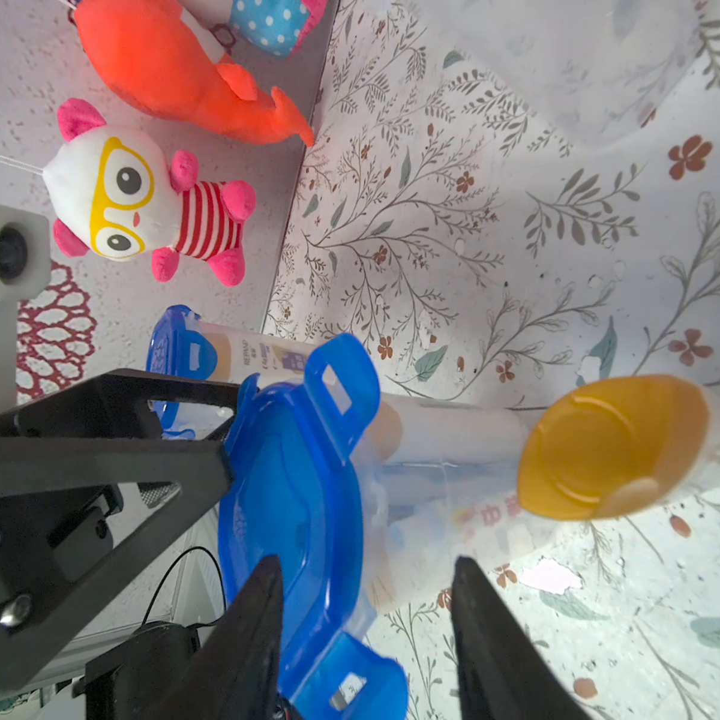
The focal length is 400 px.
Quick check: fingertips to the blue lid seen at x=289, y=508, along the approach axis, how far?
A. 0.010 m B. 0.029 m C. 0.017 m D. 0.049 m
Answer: B.
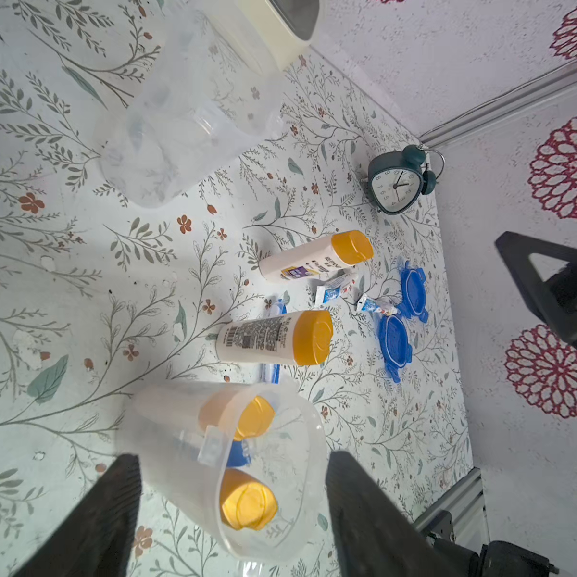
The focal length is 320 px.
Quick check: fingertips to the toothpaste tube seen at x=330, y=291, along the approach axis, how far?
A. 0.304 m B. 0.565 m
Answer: A.
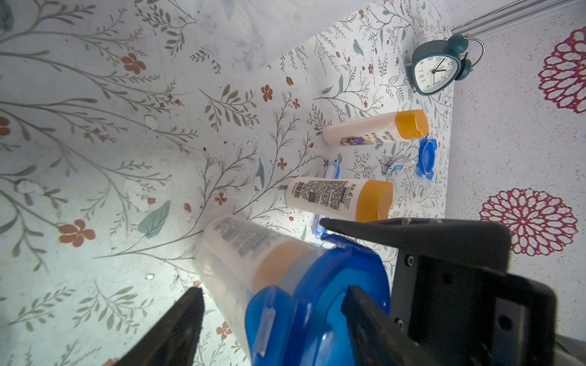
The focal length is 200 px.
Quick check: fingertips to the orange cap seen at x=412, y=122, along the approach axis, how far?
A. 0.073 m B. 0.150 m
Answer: B.
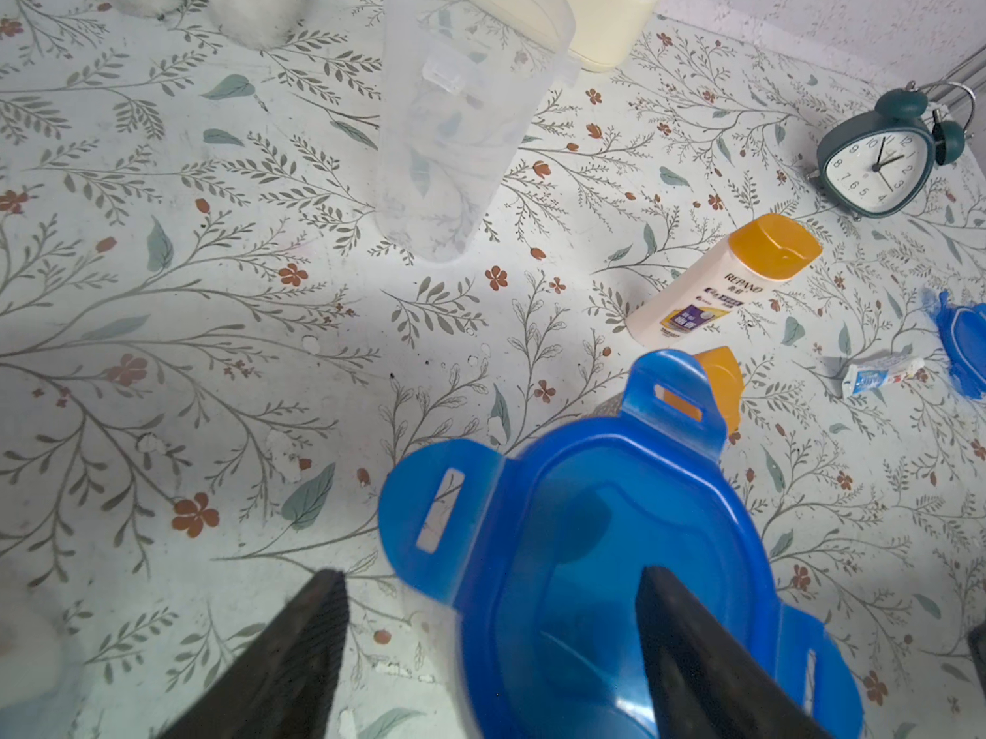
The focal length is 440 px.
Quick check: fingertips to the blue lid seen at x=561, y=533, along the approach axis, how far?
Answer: 0.009 m
